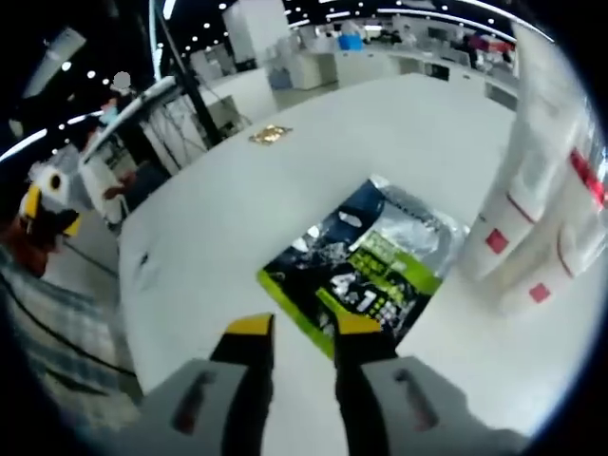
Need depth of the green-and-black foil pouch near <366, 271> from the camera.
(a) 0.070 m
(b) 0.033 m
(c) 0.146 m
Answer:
c
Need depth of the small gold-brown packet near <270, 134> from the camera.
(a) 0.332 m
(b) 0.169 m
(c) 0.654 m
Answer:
a
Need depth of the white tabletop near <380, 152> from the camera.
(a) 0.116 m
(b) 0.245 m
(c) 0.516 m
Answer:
b
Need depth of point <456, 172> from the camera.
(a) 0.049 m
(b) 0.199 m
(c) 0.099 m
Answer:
b
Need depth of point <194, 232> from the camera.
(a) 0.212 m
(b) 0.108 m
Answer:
a
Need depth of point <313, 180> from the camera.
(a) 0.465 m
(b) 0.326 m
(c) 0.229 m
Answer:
c
